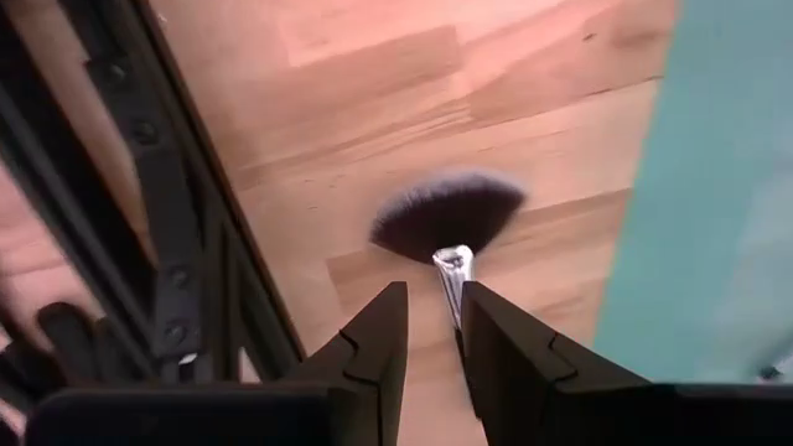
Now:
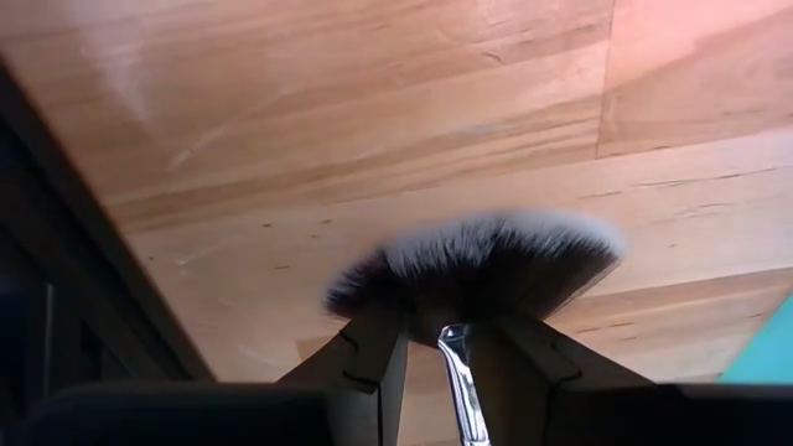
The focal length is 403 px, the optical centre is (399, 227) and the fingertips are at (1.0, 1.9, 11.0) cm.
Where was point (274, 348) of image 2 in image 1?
[311, 265]
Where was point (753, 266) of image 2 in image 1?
[594, 191]
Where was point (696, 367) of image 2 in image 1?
[588, 273]
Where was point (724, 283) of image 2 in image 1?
[584, 202]
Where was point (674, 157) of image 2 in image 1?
[520, 125]
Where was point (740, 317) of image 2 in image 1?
[600, 230]
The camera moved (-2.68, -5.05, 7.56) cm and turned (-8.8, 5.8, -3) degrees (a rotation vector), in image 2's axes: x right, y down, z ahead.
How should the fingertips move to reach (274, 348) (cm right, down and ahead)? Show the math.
In image 1: (311, 265)
Lens distortion: small
With the camera's turn undone = (311, 265) rotated by (8.8, -5.8, 3) degrees = (267, 197)
Parallax in y = 197 - 348 = -151 px
Pixels from centre = 197 - 227 = -30 px
Depth = (focal length * move down - pixels from centre * move ahead) / parallax = (403 * (-5.05) - (-30) * 7.56) / (-151) = (-2035.15 - (-226.8)) / (-151) = -1808.35 / (-151) = 12.0 cm
Right of the camera = (x - centre x) * depth / focal length = (274 - 399) * 12.0 / 403 = -3.7 cm
Down from the camera = (y - centre y) * depth / focal length = (348 - 227) * 12.0 / 403 = 3.6 cm
Offset = (right, down, depth) - fingertips = (-3.7, 3.6, 12.0) - (1.0, 1.9, 11.0) = (-4.7, 1.7, 1.0) cm
Is that point where the fingertips would close? no
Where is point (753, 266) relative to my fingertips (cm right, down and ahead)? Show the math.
In image 1: (594, 191)
Lens distortion: small
With the camera's turn undone = (594, 191) rotated by (8.8, -5.8, 3) degrees = (553, 139)
Parallax in x = 553 - 753 = -200 px
Pixels from centre = 553 - 399 = 154 px
Depth = (focal length * move right - pixels from centre * move ahead) / parallax = (403 * (-2.68) - 154 * 7.56) / (-200) = (-1080.04 - 1164.24) / (-200) = -2244.28 / (-200) = 11.2 cm
Right of the camera: about 10.0 cm
Down from the camera: about 1.1 cm
Offset = (right, down, depth) - fingertips = (10.0, 1.1, 11.2) - (1.0, 1.9, 11.0) = (9.0, -0.8, 0.2) cm
Is that point where the fingertips would close? no
